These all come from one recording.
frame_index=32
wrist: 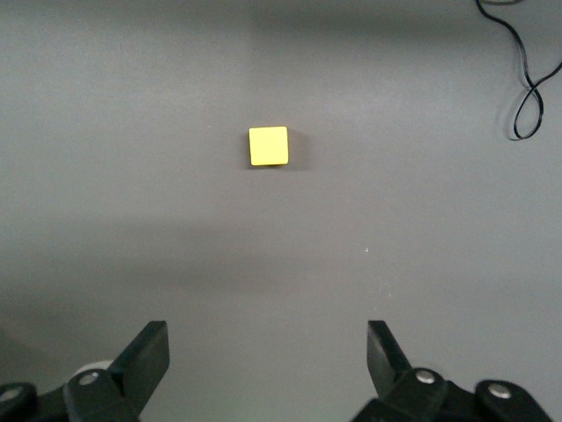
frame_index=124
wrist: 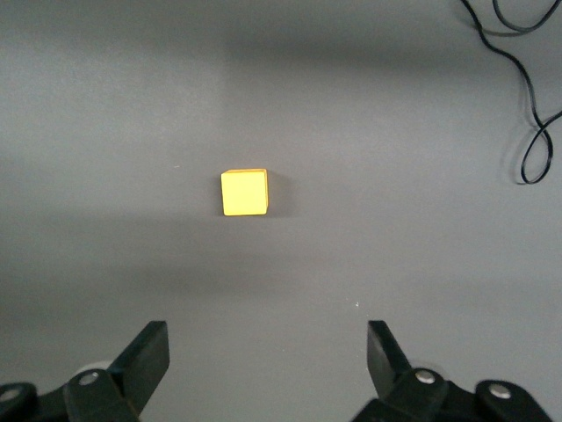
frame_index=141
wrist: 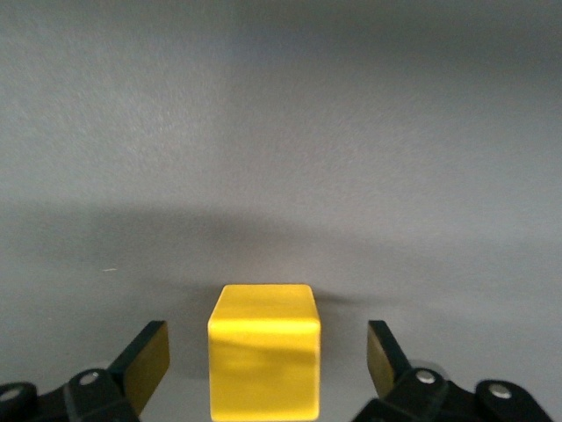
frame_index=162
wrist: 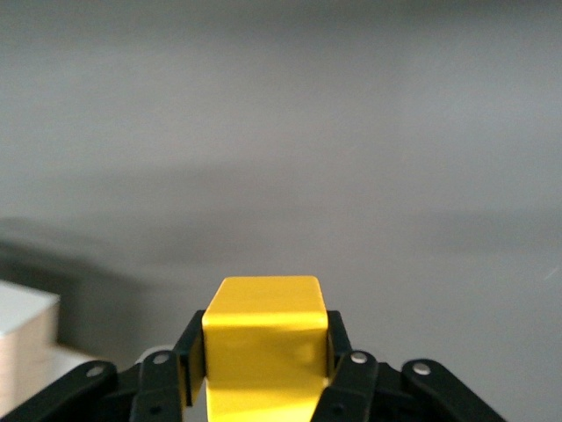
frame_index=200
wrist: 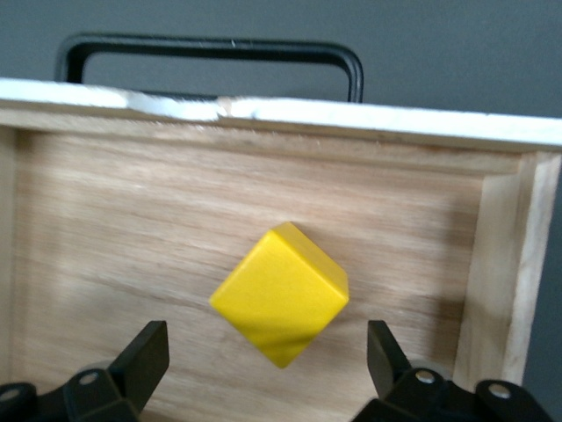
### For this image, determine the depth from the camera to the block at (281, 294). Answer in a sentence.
In camera coordinates, the block at (281, 294) has a depth of 0.152 m.

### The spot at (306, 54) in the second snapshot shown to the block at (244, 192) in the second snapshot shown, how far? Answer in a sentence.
A straight line from the spot at (306, 54) in the second snapshot shown to the block at (244, 192) in the second snapshot shown would be 0.188 m long.

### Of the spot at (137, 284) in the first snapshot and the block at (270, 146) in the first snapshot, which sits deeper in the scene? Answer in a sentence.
Of the spot at (137, 284) in the first snapshot and the block at (270, 146) in the first snapshot, the camera is farther from the spot at (137, 284) in the first snapshot.

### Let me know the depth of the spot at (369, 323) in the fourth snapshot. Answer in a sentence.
The z-distance from the camera to the spot at (369, 323) in the fourth snapshot is 0.495 m.

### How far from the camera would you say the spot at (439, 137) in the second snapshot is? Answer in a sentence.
The scene depth at the spot at (439, 137) in the second snapshot is 0.436 m.

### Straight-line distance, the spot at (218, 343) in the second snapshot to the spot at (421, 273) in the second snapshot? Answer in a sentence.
The straight-line distance between the spot at (218, 343) in the second snapshot and the spot at (421, 273) in the second snapshot is 0.305 m.

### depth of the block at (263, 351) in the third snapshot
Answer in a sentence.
The distance from the camera to the block at (263, 351) in the third snapshot is 0.146 m.

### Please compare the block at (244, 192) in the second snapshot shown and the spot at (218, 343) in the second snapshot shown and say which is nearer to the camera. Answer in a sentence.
Of the block at (244, 192) in the second snapshot shown and the spot at (218, 343) in the second snapshot shown, the camera is closer to the block at (244, 192) in the second snapshot shown.

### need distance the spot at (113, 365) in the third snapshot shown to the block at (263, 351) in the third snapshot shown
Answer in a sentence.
The direct distance between the spot at (113, 365) in the third snapshot shown and the block at (263, 351) in the third snapshot shown works out to 0.058 m.

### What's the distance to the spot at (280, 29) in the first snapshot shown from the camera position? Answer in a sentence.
The distance from the camera to the spot at (280, 29) in the first snapshot shown is 0.478 m.

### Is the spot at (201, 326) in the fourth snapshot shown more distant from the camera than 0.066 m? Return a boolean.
true

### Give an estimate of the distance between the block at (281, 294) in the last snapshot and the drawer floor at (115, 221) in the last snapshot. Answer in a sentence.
Measured point to point, the block at (281, 294) in the last snapshot and the drawer floor at (115, 221) in the last snapshot are 0.133 m apart.

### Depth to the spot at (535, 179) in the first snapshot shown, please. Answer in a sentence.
The distance from the camera to the spot at (535, 179) in the first snapshot shown is 0.512 m.

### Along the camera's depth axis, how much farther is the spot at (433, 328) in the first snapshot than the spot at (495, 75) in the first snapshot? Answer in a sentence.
The extra depth of the spot at (433, 328) in the first snapshot over the spot at (495, 75) in the first snapshot is 0.086 m.

